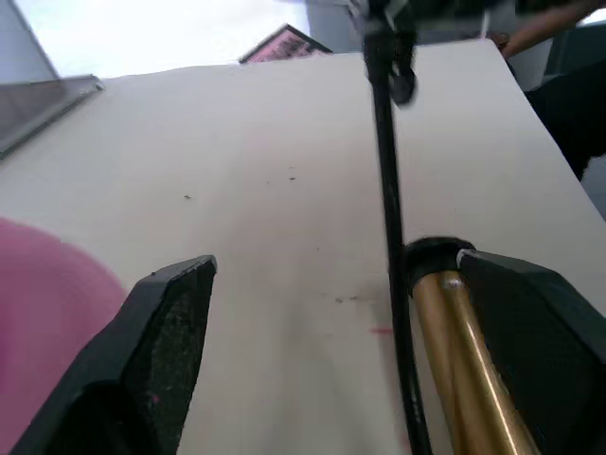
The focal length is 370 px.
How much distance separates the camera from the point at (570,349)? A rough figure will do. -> 6 cm
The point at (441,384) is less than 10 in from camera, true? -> Yes
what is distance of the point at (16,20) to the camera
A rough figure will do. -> 73 cm
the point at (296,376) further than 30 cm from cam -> No
